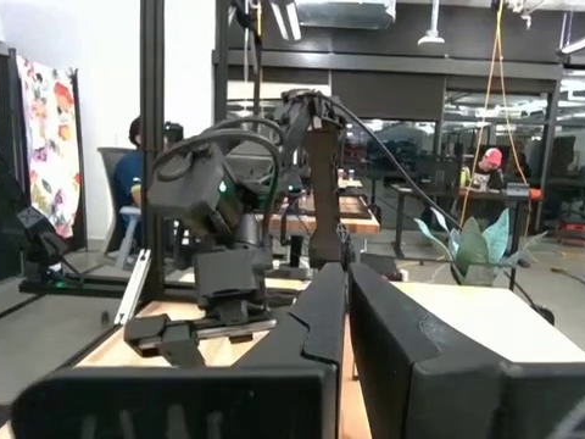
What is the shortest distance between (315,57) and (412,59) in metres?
1.010

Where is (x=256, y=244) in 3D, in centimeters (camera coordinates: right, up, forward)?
(-3.4, -2.4, 39.4)

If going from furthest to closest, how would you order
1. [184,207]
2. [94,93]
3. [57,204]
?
[94,93] > [57,204] > [184,207]

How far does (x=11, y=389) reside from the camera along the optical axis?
1.912 m

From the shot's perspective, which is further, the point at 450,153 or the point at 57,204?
the point at 450,153

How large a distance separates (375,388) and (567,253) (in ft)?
16.886

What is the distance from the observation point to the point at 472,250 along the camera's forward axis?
587mm

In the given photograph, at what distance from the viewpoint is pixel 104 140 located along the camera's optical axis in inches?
146.33

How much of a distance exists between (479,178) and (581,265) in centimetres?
140.8

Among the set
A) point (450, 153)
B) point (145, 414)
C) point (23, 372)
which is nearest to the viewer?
point (145, 414)

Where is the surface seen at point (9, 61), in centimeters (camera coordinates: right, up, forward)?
(-207.7, 116.0, 302.8)

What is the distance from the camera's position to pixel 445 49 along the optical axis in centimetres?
397.1

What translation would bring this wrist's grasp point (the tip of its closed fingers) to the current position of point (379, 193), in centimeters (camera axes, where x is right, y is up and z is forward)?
(93.1, 30.3, 417.6)

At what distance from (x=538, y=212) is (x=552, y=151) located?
0.669 metres

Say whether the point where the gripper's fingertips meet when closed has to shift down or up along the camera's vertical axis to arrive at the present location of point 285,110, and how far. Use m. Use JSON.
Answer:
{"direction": "up", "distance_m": 0.162}

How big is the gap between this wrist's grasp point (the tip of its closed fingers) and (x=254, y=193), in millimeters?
300

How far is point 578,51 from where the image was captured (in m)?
3.847

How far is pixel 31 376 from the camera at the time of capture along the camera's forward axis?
6.648 feet

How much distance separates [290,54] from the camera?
4.214 metres

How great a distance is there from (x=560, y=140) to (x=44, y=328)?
4.873m

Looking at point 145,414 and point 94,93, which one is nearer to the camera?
point 145,414

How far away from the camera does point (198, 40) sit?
3.885 meters

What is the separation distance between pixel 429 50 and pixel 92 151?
3420mm

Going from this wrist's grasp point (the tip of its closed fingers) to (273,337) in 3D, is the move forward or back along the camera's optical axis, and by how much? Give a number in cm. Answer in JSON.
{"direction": "back", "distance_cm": 4.0}

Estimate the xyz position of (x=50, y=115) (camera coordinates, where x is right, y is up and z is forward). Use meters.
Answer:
(-1.936, 0.837, 3.294)

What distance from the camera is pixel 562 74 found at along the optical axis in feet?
12.916

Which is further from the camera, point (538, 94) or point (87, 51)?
point (538, 94)
